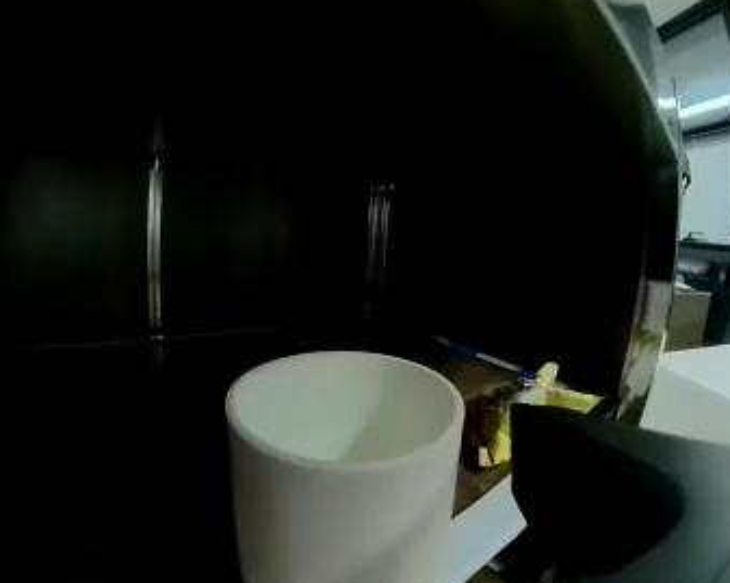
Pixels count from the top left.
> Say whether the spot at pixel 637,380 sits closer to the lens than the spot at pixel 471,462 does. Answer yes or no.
no
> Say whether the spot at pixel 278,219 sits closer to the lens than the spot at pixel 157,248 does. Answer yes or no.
no
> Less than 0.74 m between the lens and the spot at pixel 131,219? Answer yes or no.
yes
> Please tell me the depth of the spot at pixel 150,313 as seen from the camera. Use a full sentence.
The z-distance from the camera to the spot at pixel 150,313 is 0.386 m.
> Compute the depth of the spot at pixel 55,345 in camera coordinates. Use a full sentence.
The camera depth at the spot at pixel 55,345 is 0.312 m.
